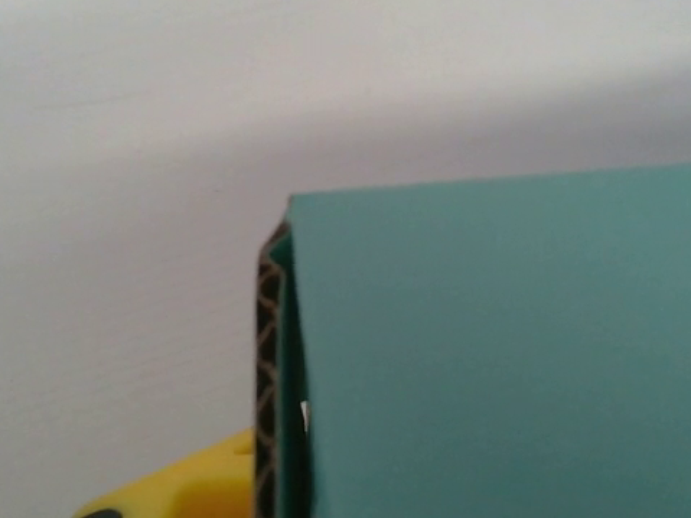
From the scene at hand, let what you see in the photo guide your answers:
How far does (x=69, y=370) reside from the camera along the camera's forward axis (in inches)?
5.15

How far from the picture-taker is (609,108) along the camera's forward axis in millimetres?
174

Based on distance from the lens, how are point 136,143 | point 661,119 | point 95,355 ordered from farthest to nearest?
point 661,119
point 136,143
point 95,355

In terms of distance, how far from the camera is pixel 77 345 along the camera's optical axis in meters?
0.133

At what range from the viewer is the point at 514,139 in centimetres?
16.6

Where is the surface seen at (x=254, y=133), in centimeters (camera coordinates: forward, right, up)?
(15.9, -2.6, 3.6)

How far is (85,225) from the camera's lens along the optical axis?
0.472 feet

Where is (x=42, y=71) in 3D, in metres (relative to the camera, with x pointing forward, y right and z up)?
(0.159, -0.089, 0.055)

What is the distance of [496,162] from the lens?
0.163 m

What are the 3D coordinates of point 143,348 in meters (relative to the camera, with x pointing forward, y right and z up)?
(0.134, -0.049, -0.021)

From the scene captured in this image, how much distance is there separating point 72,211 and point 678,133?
176mm

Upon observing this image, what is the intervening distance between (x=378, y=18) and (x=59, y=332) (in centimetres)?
13.1

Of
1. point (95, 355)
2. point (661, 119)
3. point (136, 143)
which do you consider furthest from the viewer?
point (661, 119)

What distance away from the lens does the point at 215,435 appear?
129 millimetres

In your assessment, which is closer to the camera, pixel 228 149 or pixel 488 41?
pixel 228 149

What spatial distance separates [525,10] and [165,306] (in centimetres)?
14.7

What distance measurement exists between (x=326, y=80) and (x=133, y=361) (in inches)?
3.79

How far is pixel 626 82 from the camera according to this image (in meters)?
0.178

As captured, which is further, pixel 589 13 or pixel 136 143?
pixel 589 13

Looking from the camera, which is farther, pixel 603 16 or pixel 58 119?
pixel 603 16

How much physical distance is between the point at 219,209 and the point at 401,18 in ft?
0.286

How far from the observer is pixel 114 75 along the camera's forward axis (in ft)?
0.528
